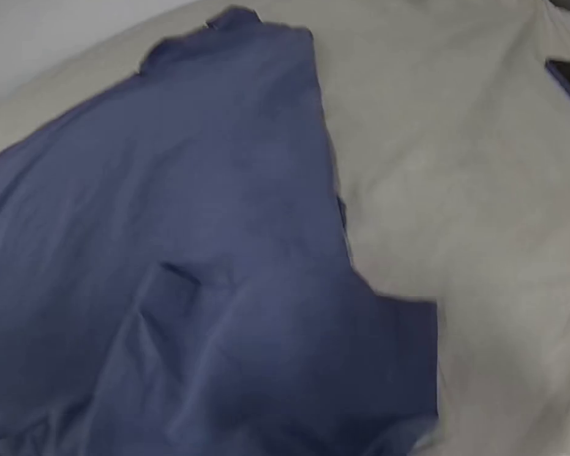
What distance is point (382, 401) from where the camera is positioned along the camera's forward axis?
14.2 centimetres

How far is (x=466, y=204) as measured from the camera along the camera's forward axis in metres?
0.198

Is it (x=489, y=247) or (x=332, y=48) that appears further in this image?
(x=332, y=48)

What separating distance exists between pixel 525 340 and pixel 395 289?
7.4 centimetres

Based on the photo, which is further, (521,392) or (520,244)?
(520,244)

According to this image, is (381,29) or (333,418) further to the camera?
(381,29)

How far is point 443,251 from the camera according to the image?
182 millimetres

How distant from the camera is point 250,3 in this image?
64.7 cm

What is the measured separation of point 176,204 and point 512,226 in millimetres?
233

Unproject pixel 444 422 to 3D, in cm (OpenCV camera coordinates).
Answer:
(7.0, 8.7, 12.8)

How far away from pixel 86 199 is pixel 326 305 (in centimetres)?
25.4

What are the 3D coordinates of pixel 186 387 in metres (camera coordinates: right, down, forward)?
(-0.057, 0.084, 0.174)

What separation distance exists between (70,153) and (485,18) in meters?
0.555

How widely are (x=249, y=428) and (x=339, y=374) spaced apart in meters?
0.052

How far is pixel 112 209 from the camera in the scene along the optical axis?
281 mm

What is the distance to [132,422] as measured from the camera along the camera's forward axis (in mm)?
171

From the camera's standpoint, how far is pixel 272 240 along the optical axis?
21.6 cm

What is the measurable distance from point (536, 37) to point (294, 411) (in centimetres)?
49.2

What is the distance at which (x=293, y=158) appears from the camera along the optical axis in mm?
259

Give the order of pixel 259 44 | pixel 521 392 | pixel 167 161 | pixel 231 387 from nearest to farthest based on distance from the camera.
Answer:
1. pixel 521 392
2. pixel 231 387
3. pixel 167 161
4. pixel 259 44

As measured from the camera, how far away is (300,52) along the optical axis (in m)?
0.379

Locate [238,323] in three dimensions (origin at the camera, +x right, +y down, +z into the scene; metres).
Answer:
(-0.026, 0.051, 0.186)

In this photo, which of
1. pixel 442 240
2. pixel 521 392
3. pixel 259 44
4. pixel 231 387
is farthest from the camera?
pixel 259 44
